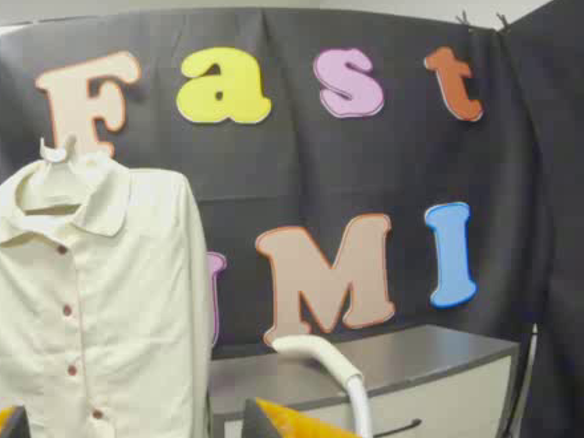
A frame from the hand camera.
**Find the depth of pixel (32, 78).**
94.4 centimetres.

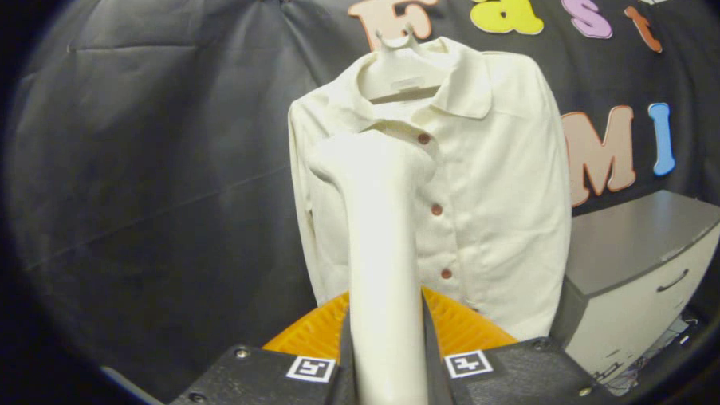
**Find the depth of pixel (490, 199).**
31.7 centimetres.

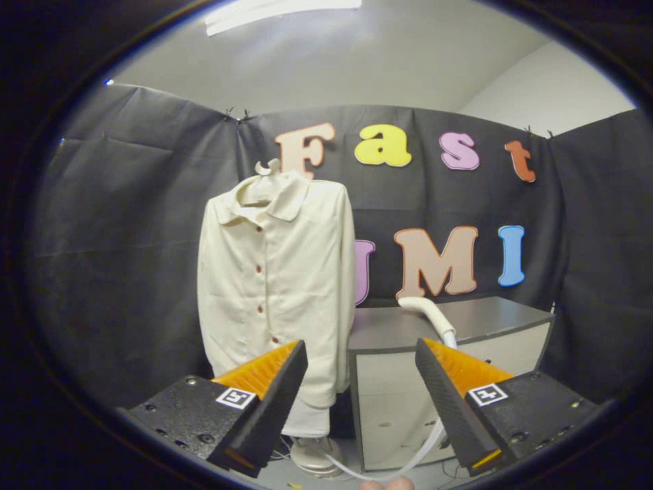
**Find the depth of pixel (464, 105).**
157.2 centimetres.

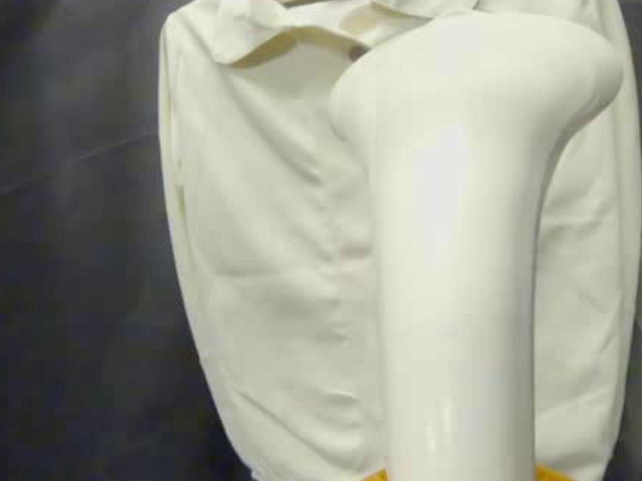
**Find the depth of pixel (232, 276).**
41.9 centimetres.

